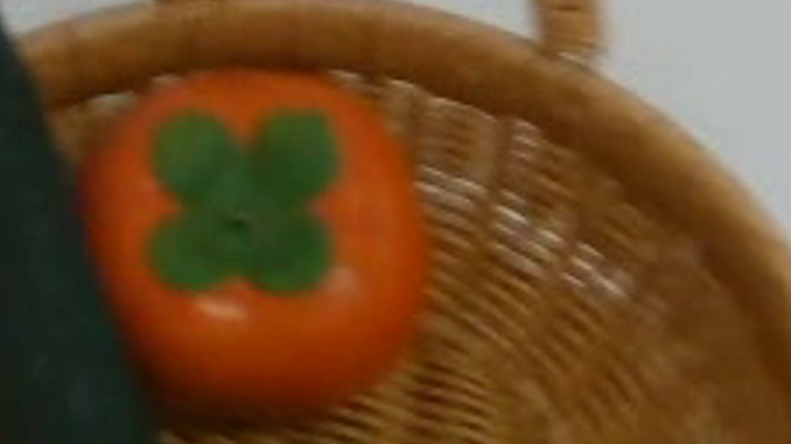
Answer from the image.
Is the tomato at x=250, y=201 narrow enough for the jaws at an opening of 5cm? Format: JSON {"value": false}
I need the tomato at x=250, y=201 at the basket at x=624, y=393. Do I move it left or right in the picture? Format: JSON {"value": "right"}
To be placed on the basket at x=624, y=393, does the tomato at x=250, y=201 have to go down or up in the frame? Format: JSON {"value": "down"}
